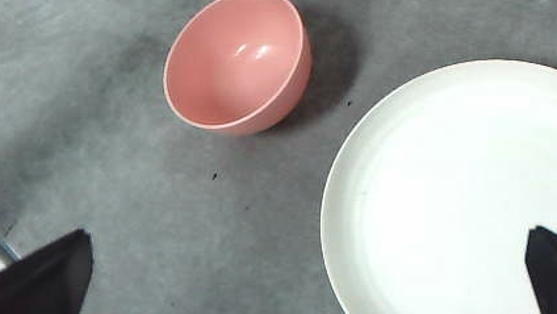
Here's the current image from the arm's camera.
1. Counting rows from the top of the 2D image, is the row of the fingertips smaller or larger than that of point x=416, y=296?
Smaller.
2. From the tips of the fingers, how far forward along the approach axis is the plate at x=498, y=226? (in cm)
20.7 cm.
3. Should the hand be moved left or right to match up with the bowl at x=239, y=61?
Left.
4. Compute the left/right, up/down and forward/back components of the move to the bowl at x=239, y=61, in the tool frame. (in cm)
Left: 5.8 cm, then down: 7.3 cm, then forward: 37.1 cm.
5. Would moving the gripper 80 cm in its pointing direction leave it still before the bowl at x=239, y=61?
No.
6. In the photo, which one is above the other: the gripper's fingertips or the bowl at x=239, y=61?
The bowl at x=239, y=61.
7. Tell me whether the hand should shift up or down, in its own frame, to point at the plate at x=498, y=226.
Down.
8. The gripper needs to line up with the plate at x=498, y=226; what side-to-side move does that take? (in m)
Right: 0.115 m.
